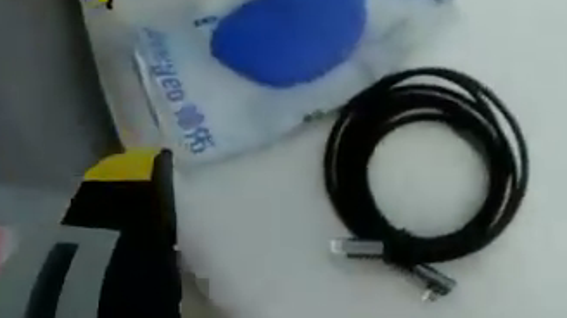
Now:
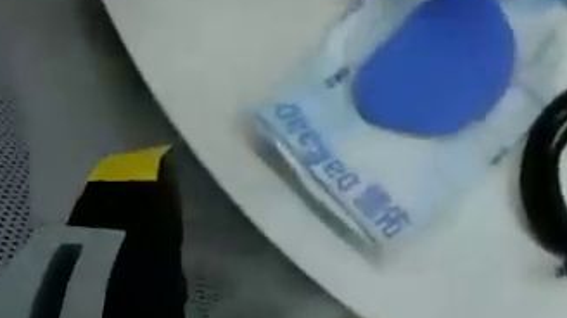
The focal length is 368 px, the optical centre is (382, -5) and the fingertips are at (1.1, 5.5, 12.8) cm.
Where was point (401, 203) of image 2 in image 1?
[211, 127]
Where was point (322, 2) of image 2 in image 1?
out of view
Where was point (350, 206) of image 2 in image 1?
[170, 115]
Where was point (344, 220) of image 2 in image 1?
[163, 125]
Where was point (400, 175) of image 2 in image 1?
[221, 104]
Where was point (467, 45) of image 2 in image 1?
[320, 14]
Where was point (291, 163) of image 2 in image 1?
[140, 68]
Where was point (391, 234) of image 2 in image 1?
[196, 150]
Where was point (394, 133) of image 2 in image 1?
[235, 73]
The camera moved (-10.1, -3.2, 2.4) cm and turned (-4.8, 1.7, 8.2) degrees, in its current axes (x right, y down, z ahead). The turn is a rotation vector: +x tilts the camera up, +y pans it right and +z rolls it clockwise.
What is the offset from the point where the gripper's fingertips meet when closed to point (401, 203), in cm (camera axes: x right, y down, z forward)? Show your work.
Same point in image 1: (211, 127)
Lens distortion: too large to triangulate
Depth ~ 16.9 cm
Right of the camera ~ 1.0 cm
Down from the camera ~ 10.8 cm
Offset = (right, down, depth) - fingertips = (1.0, 10.8, 16.9) - (1.1, 5.5, 12.8) = (-0.1, 5.3, 4.1) cm
Would the fingertips close on that exact spot? no
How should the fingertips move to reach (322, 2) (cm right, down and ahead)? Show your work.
Same point in image 1: out of view, so can't triangulate
Depth ~ 24.3 cm
Right of the camera = (x - centre x) * depth / focal length = (322 - 382) * 24.3 / 368 = -4.0 cm
Down from the camera = (y - centre y) * depth / focal length = (2 - (-5)) * 24.3 / 368 = 0.5 cm
Offset = (right, down, depth) - fingertips = (-4.0, 0.5, 24.3) - (1.1, 5.5, 12.8) = (-5.1, -5.0, 11.5) cm
Would the fingertips close on that exact spot? no
